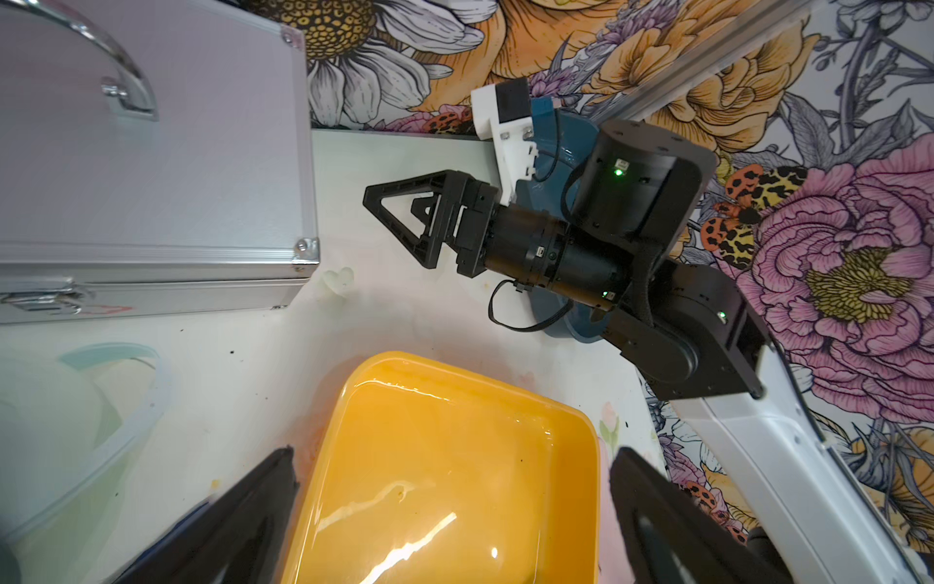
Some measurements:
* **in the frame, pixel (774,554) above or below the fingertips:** below
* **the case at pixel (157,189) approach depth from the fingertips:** 10.7 cm
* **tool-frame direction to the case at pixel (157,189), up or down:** up
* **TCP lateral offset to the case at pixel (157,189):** 15.3 cm to the left
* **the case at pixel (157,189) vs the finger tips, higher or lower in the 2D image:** higher
